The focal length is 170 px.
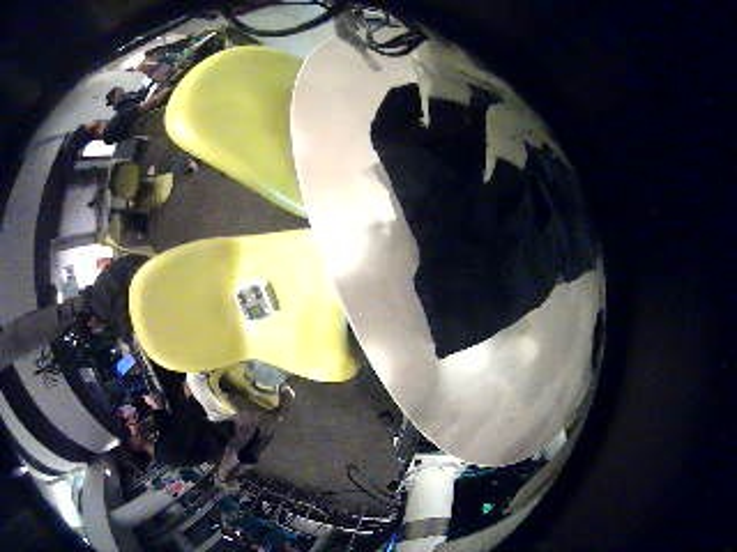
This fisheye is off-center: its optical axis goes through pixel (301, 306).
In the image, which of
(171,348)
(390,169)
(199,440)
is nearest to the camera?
(390,169)

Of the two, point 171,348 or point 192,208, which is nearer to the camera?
point 171,348

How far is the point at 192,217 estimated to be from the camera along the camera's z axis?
4.805 feet

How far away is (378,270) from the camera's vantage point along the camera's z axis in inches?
5.54

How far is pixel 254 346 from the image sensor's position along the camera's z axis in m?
0.691

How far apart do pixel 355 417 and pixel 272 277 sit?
1195 millimetres

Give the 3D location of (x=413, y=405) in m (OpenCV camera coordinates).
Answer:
(0.123, 0.109, 0.149)

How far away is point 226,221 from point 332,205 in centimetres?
141.7

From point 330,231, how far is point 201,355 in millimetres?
606

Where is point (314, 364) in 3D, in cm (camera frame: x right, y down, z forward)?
(5.0, 20.1, 57.1)

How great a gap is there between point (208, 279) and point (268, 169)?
424 millimetres

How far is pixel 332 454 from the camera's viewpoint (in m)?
1.317

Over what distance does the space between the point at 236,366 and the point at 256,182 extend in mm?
1280

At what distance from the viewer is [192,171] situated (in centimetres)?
134.3

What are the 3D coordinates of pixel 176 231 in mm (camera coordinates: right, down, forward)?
(-1454, -886, 1658)

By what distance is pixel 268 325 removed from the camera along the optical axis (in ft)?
2.091

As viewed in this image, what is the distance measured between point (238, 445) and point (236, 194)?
1.767 metres

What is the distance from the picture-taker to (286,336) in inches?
23.87

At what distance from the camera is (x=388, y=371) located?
15.6cm

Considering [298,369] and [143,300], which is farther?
[298,369]

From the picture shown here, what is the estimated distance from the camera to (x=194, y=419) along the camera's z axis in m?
0.863

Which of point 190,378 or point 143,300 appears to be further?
point 190,378

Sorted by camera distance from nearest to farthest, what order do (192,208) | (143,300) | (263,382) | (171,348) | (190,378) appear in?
1. (143,300)
2. (171,348)
3. (190,378)
4. (263,382)
5. (192,208)
